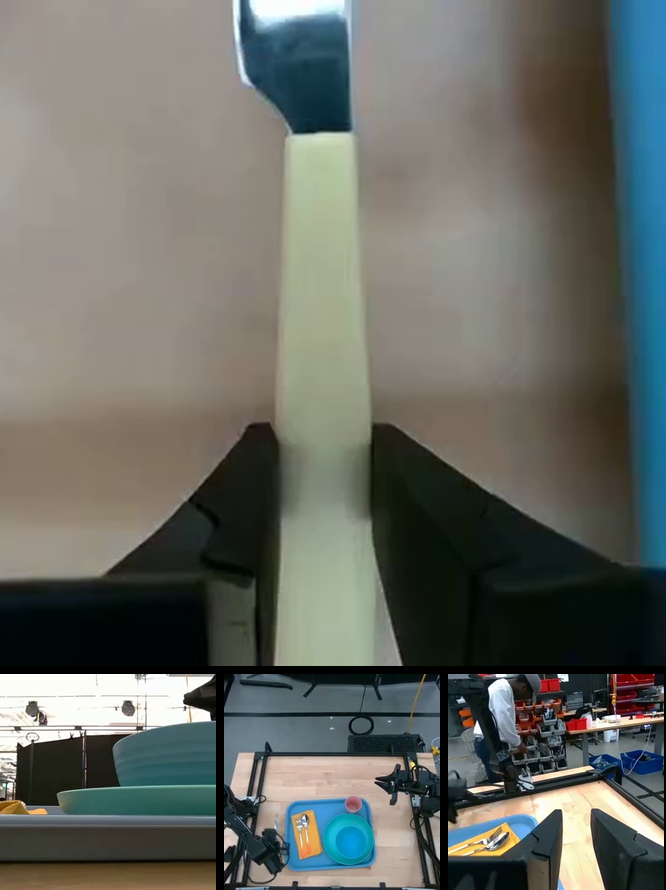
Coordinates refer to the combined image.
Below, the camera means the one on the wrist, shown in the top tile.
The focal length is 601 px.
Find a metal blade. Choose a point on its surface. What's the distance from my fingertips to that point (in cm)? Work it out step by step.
Where the fingertips would meet: at (315, 444), depth: about 11.0 cm
Metal blade: at (295, 54), depth: about 10.7 cm
Ahead = object depth - fingertip depth = 10.7 - 11.0 = -0.3 cm
Right of the fingertips: about -0.4 cm
Down from the fingertips: about -7.0 cm
Distance = sqrt(ahead^2 + right^2 + down^2) = sqrt((-0.3)^2 + (-0.4)^2 + (-7.0)^2) = 7.0 cm
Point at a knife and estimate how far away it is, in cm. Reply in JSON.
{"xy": [315, 278], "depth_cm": 10.7}
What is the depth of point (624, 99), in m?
0.10
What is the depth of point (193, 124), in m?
0.11
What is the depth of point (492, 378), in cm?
11.9
